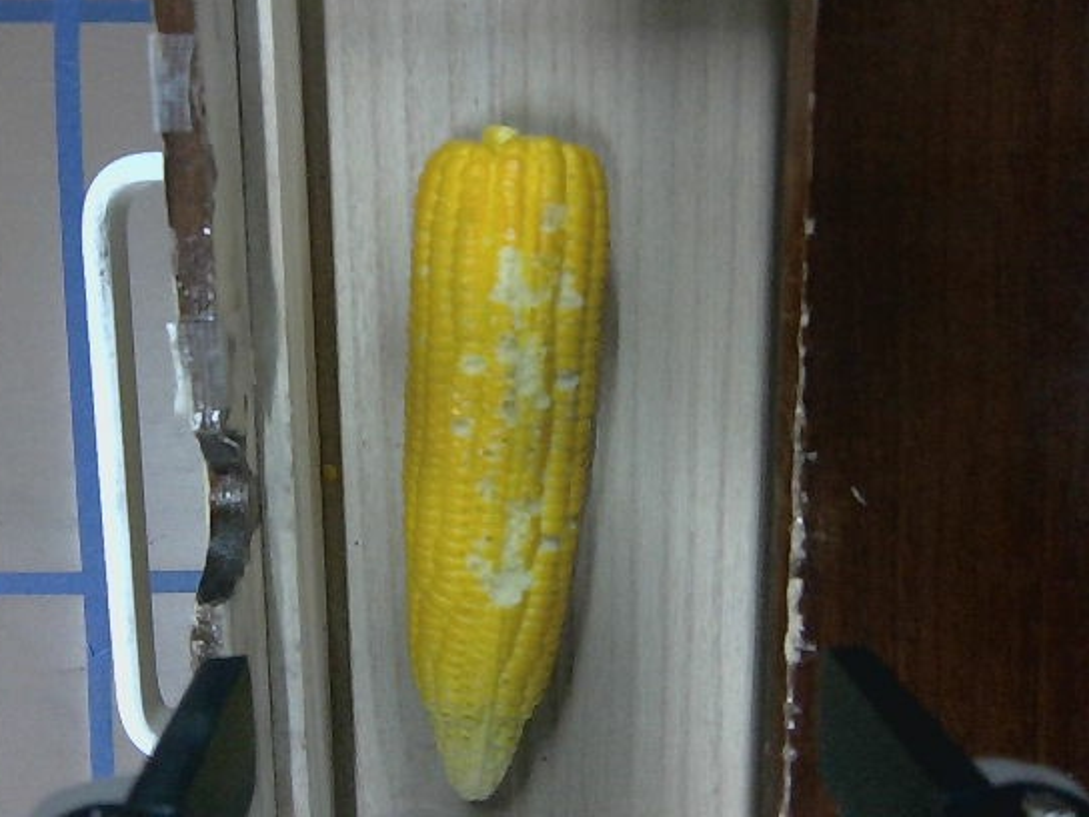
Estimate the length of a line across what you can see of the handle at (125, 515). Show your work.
Physical size: about 15.8 cm
Endpoints: (122, 159), (128, 736)
Size in the image = sqrt((128 - 122)^2 + (736 - 159)^2) = 577 px
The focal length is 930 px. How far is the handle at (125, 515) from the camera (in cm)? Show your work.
Distance from the camera = focal length * physical size / size in the image = 930 * 15.8 / 577 = 25.5 cm
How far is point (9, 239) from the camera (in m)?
0.387
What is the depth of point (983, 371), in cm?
18.7
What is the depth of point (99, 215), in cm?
23.9
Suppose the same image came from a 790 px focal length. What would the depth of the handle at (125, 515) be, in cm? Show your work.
Distance from the camera = focal length * physical size / size in the image = 790 * 15.8 / 577 = 21.6 cm
